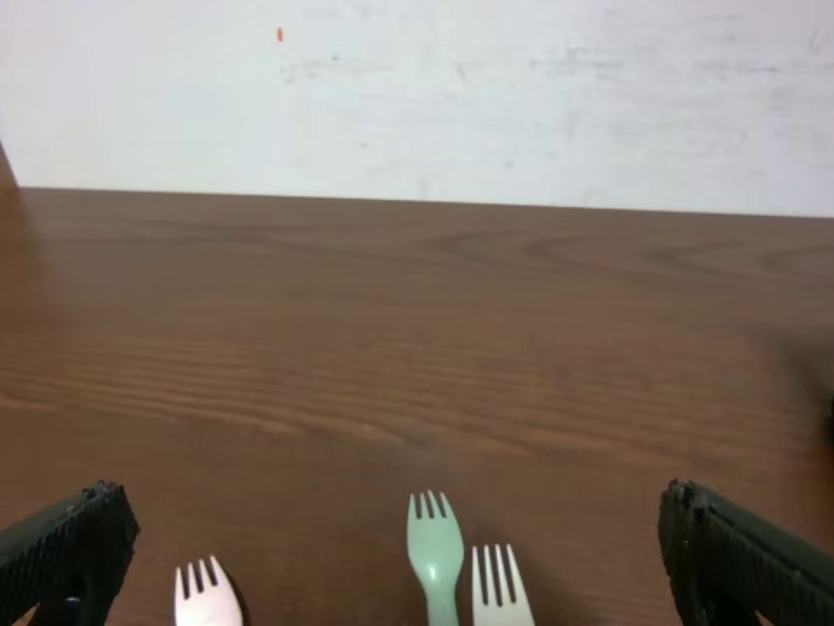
<question>With pixel x increasing to the right, is the white fork at (198, 593)'s x-coordinate minus the image centre's x negative or positive?
(1) positive
(2) negative</question>
<answer>2</answer>
<question>Seen from the camera, to align the gripper with the white fork at (198, 593), should I move the gripper right or left?
(1) right
(2) left</question>
<answer>2</answer>
